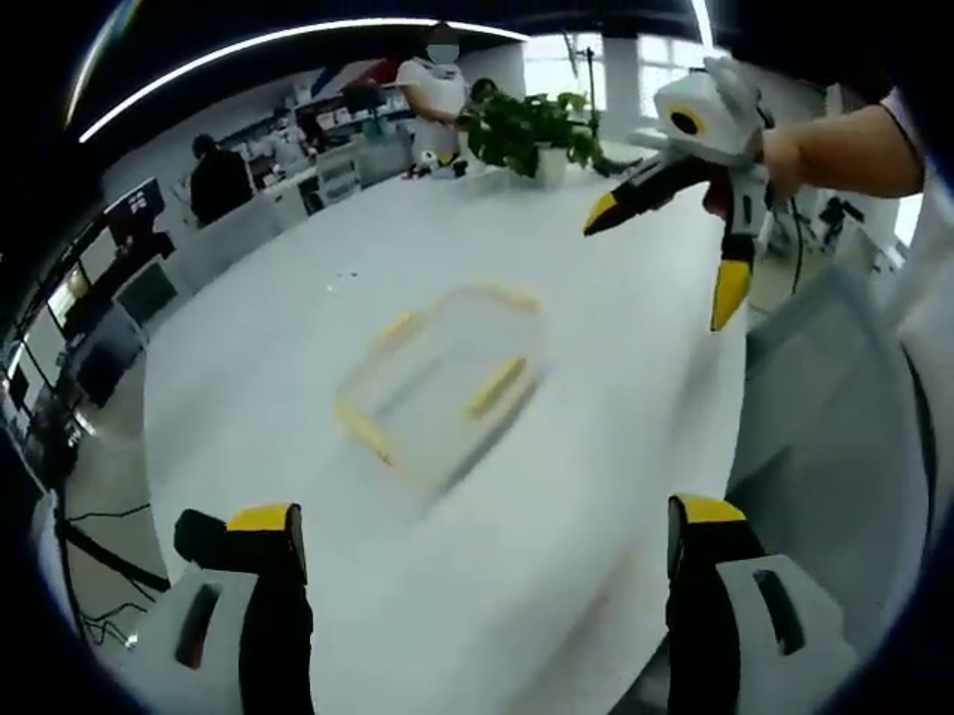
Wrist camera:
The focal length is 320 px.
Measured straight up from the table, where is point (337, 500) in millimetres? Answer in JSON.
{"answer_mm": 0}
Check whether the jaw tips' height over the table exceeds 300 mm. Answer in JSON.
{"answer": false}
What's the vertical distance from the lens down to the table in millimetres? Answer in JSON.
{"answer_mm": 243}
